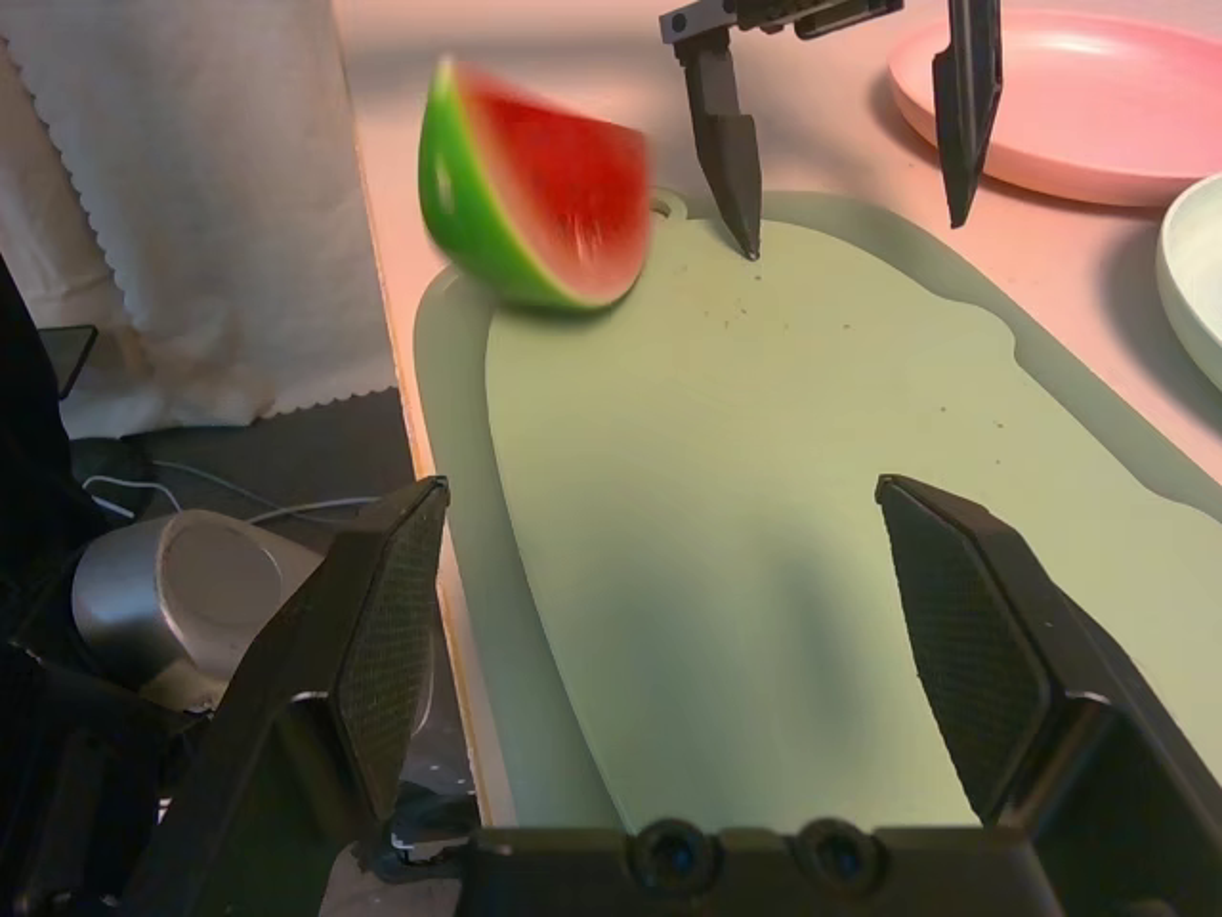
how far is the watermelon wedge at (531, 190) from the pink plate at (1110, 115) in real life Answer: Somewhere around 0.320 m.
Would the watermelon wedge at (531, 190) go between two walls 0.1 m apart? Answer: Yes
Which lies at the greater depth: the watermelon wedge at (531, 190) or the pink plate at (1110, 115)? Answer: The more distant is the pink plate.
